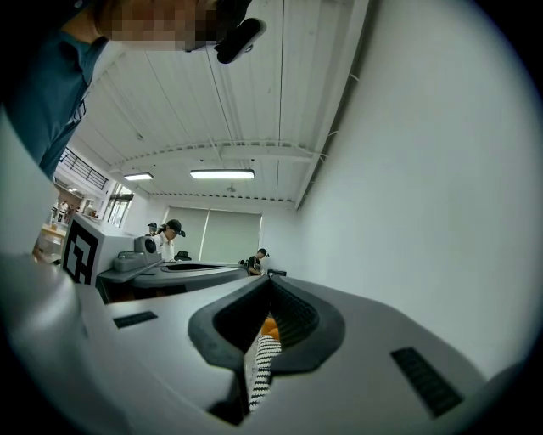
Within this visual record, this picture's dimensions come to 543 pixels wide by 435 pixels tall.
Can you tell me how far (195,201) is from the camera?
330.4 centimetres

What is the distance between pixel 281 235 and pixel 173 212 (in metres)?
3.331

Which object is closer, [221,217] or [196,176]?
[196,176]

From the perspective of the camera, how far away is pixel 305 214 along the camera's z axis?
2593 mm

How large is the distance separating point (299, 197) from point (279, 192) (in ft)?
1.617

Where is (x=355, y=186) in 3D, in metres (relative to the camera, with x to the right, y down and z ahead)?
(0.627, -0.211, 0.849)

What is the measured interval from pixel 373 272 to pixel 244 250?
276.5 cm

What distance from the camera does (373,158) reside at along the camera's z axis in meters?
0.627

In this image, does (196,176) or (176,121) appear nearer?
(176,121)

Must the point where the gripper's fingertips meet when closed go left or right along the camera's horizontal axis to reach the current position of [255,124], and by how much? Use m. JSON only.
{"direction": "left", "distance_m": 0.185}

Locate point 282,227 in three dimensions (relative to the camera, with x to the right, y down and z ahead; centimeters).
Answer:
(23.8, 30.0, 302.7)

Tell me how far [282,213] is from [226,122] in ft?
7.531

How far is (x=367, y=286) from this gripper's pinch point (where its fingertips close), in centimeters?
85.3

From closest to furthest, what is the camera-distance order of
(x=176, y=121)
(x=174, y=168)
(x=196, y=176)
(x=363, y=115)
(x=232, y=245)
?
(x=363, y=115) < (x=176, y=121) < (x=196, y=176) < (x=174, y=168) < (x=232, y=245)

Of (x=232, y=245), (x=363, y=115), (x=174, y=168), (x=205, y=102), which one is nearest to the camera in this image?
(x=363, y=115)

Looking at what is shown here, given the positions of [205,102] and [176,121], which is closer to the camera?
[205,102]

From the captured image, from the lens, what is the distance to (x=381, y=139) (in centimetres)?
53.4

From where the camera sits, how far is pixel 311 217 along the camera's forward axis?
6.834 ft

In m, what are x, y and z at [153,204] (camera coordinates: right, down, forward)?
(-3.984, -0.346, 3.371)

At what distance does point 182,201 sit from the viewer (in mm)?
3341

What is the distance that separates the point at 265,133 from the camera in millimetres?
1437

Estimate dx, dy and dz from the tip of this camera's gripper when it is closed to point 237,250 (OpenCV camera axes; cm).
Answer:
(-84.7, 81.5, 289.9)

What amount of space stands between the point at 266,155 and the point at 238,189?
4.753 feet

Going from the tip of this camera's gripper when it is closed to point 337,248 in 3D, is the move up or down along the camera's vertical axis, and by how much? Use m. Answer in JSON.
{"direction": "down", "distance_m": 0.262}

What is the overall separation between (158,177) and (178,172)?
0.783 meters

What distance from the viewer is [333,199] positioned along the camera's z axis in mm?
1256

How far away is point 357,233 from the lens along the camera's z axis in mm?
804
